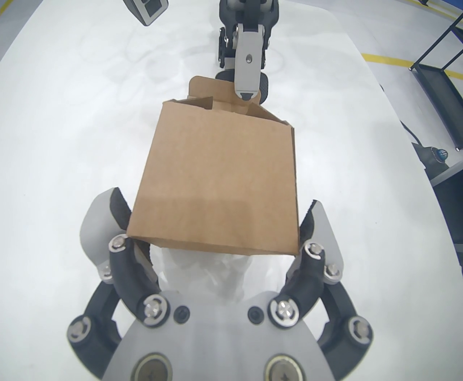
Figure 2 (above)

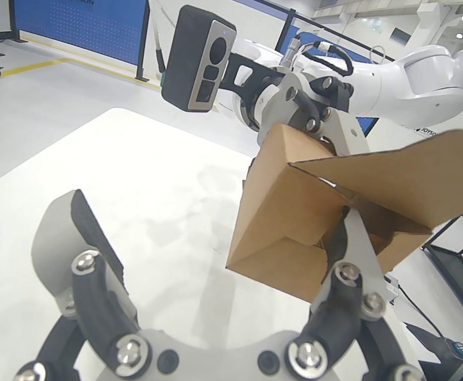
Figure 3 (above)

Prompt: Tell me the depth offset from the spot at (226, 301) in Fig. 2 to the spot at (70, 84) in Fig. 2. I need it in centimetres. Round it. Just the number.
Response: 6

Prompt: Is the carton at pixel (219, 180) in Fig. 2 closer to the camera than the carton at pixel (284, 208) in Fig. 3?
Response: Yes

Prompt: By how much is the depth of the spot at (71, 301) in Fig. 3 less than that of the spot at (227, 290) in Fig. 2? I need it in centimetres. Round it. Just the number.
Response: 7

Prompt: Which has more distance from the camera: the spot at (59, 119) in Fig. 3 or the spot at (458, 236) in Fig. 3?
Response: spot at (458, 236) in Fig. 3

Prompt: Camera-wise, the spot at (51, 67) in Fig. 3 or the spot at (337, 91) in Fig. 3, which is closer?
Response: spot at (337, 91) in Fig. 3

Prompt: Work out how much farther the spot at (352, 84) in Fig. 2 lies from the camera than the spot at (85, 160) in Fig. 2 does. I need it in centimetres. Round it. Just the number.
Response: 9

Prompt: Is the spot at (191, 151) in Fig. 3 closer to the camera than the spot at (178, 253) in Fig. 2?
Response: No

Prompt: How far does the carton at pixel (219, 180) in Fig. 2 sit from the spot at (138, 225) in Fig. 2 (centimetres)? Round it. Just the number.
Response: 4

